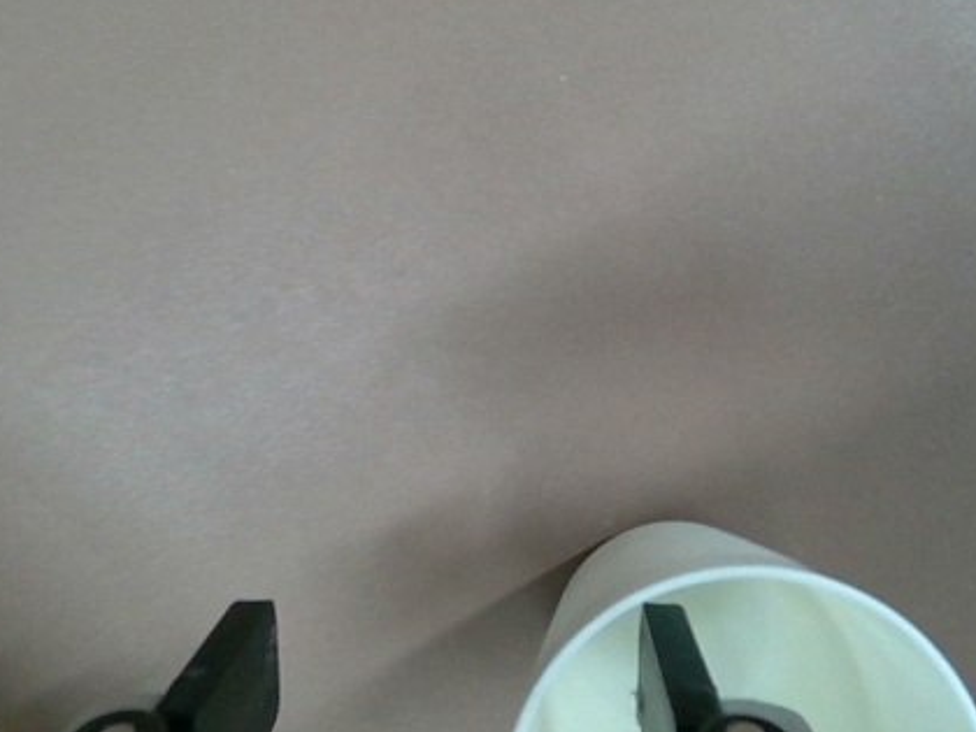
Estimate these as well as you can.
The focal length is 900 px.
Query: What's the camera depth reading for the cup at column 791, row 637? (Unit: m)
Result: About 0.212 m from the camera.
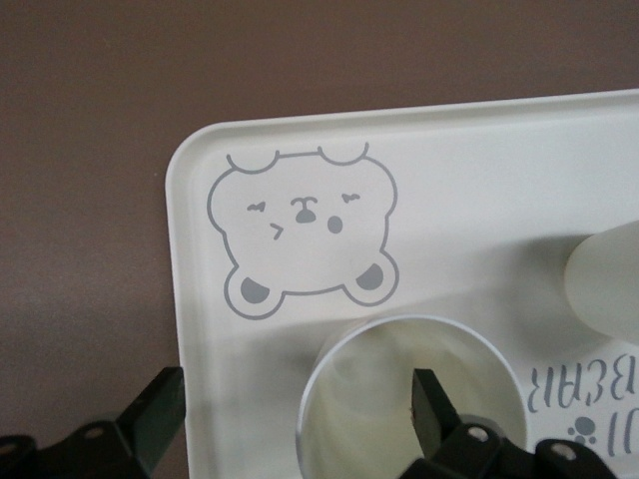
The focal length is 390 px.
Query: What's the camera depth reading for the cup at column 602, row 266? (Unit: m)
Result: About 0.186 m from the camera.
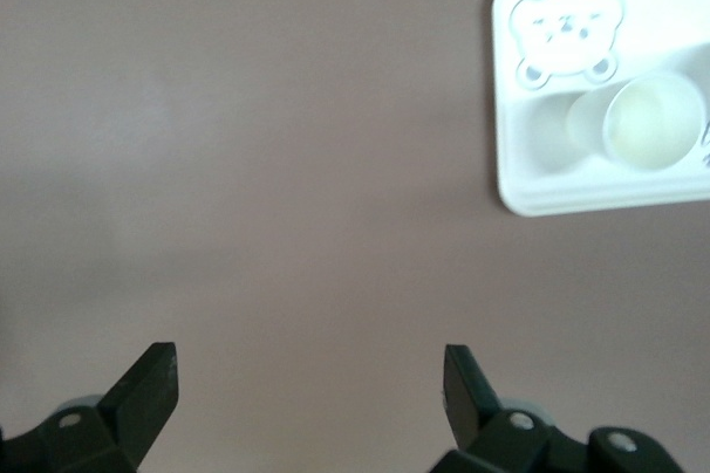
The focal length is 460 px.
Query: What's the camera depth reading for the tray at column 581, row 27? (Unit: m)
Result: About 0.409 m from the camera.
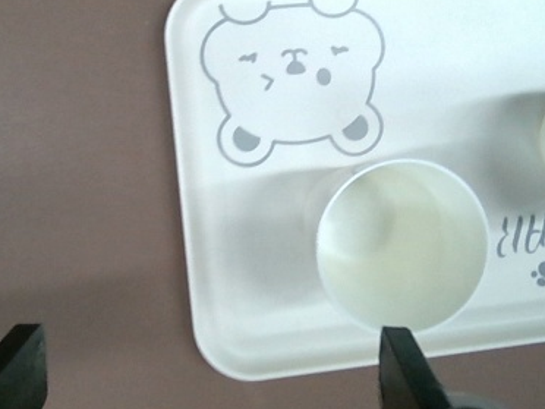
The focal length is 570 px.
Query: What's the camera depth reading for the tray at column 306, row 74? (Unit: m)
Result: About 0.318 m from the camera.
